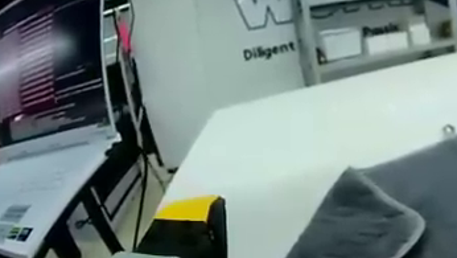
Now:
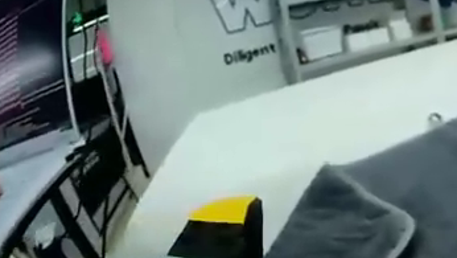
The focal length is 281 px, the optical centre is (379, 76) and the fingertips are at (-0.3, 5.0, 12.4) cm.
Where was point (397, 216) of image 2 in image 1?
[410, 216]
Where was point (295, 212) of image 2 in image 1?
[320, 209]
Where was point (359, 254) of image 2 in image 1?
[376, 247]
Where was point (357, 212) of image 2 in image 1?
[375, 211]
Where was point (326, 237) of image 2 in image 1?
[348, 231]
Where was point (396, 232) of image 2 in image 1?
[409, 230]
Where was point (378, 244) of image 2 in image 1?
[392, 239]
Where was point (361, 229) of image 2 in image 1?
[378, 226]
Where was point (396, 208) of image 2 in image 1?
[410, 209]
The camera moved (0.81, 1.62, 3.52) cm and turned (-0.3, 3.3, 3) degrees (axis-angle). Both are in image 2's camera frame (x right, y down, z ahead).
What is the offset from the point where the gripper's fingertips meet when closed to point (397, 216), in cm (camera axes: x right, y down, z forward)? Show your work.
In image 1: (410, 216)
Lens distortion: too large to triangulate
Depth ~ 20.9 cm
Right of the camera ~ 1.5 cm
Down from the camera ~ 11.4 cm
From the fingertips = (right, down, depth) - fingertips = (1.5, 11.4, 20.9) - (-0.3, 5.0, 12.4) = (1.8, 6.4, 8.5) cm
Would closing now pinch that exact spot? no
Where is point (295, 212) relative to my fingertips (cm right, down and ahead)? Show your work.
In image 1: (320, 209)
Lens distortion: too large to triangulate
Depth ~ 23.6 cm
Right of the camera ~ -8.0 cm
Down from the camera ~ 12.9 cm
From the fingertips = (right, down, depth) - fingertips = (-8.0, 12.9, 23.6) - (-0.3, 5.0, 12.4) = (-7.7, 7.9, 11.2) cm
Would closing now pinch that exact spot? no
